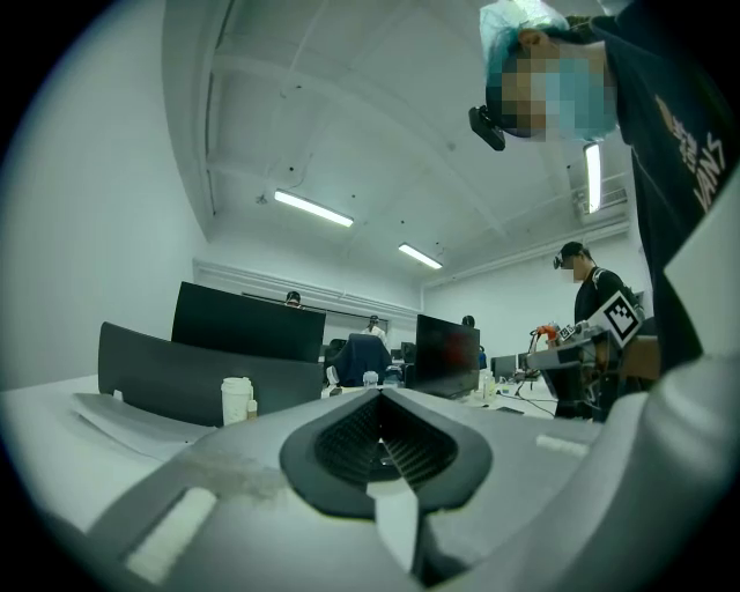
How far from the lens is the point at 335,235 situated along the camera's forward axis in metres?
3.50

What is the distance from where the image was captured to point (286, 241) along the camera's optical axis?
3193 mm

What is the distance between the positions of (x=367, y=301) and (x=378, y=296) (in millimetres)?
401

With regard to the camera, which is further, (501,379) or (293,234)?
(293,234)

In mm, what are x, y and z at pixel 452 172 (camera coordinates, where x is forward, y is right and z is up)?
(1989, 1072, 1772)

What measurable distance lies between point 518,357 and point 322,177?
391.7 centimetres

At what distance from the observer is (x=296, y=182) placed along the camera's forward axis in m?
2.34

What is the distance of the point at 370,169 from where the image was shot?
2182 millimetres

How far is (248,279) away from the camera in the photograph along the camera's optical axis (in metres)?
2.61

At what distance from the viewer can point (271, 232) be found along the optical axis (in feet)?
10.04

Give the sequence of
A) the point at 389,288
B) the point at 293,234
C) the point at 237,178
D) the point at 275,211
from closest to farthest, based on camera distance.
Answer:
the point at 237,178 → the point at 275,211 → the point at 293,234 → the point at 389,288

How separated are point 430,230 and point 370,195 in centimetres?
140.3

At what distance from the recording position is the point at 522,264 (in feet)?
9.38

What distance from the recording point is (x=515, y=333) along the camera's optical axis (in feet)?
8.96

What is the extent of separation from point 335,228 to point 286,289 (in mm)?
1549

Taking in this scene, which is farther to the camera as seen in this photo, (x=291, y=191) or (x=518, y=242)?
(x=518, y=242)

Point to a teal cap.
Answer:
[508,16]

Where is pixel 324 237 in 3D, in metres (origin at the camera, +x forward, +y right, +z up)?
(3.552, -1.105, 1.346)
